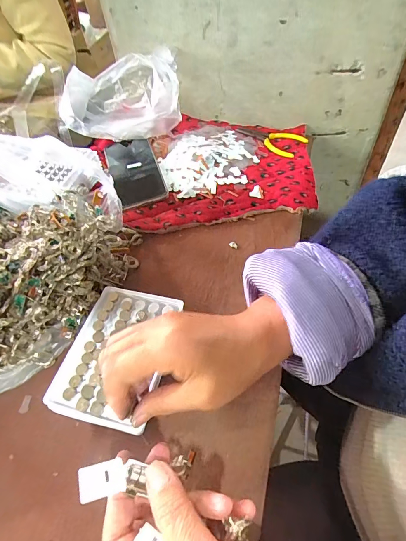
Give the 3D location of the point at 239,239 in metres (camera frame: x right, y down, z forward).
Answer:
(0.048, -0.041, 0.433)

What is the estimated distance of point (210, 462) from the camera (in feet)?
0.918

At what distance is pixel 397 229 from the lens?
0.904ft

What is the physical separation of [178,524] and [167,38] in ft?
2.019

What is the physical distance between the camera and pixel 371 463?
0.336m

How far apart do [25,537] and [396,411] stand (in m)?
0.312

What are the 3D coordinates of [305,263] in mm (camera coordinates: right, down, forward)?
(88, -6, 280)

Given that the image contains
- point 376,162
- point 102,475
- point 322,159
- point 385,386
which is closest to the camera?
point 102,475

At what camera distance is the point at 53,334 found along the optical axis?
364mm

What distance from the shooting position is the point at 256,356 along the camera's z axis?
24.7cm

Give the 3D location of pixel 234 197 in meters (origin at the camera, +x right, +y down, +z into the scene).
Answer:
(0.045, -0.107, 0.475)

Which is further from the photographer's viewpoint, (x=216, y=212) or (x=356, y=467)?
(x=216, y=212)

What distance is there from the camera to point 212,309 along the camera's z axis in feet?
1.241

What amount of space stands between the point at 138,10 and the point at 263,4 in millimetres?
189

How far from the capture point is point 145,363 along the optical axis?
222mm

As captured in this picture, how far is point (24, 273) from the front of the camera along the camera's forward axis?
1.083 ft

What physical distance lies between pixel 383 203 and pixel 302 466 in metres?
0.396

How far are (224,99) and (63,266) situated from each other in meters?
0.413

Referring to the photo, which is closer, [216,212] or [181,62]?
[216,212]

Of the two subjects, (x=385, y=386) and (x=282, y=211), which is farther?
(x=282, y=211)

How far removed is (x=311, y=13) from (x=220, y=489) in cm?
59.5

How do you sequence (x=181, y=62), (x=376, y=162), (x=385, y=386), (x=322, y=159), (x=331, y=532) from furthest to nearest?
(x=376, y=162) > (x=322, y=159) > (x=181, y=62) > (x=331, y=532) > (x=385, y=386)

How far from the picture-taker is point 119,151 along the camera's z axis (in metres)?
0.590
